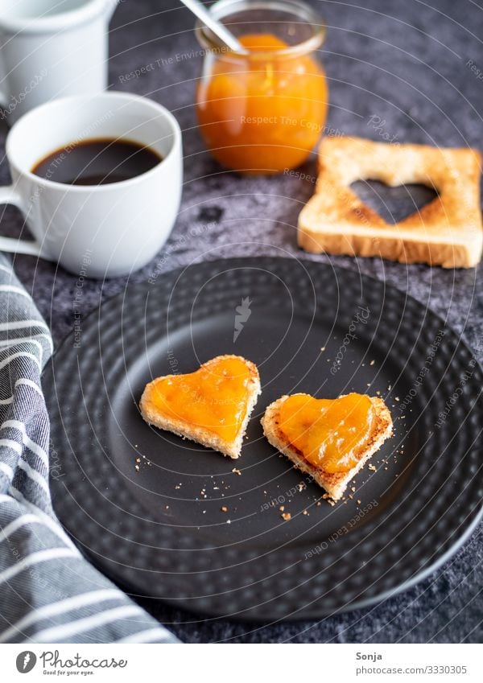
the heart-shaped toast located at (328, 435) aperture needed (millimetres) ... 54
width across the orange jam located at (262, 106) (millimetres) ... 71
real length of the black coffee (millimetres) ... 66
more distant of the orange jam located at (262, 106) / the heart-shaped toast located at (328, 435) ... orange jam
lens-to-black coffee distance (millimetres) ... 597
